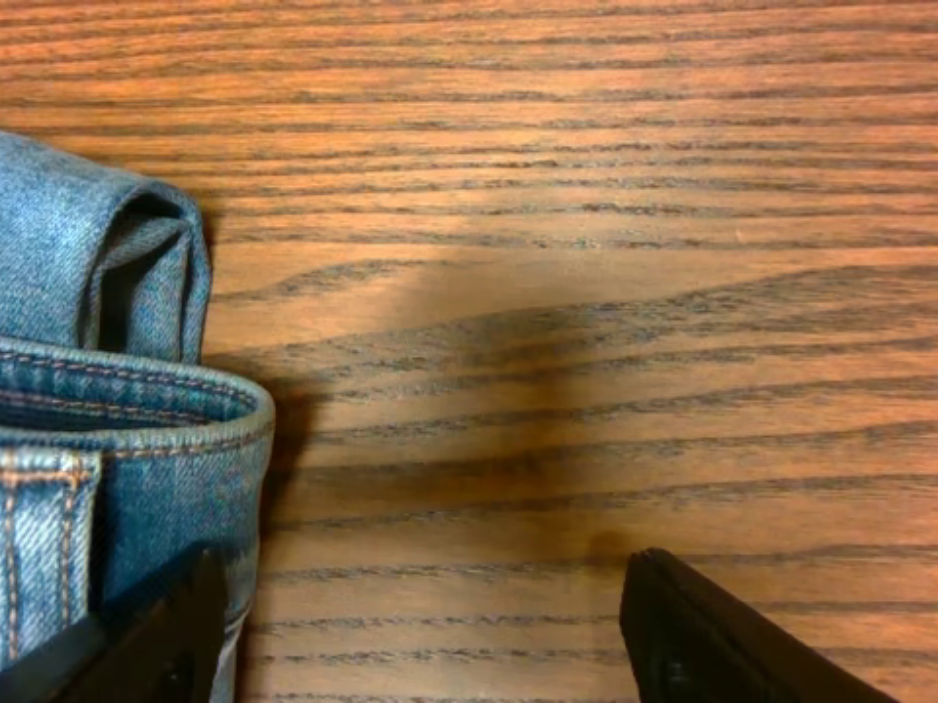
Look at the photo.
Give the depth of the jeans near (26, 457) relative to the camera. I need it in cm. 7.3 cm
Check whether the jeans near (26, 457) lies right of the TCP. no
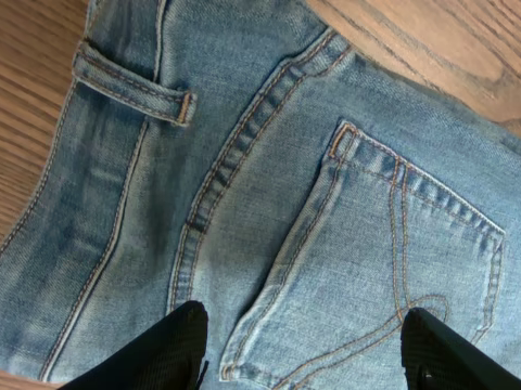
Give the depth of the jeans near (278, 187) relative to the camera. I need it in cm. 13.7 cm
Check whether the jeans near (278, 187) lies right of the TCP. no
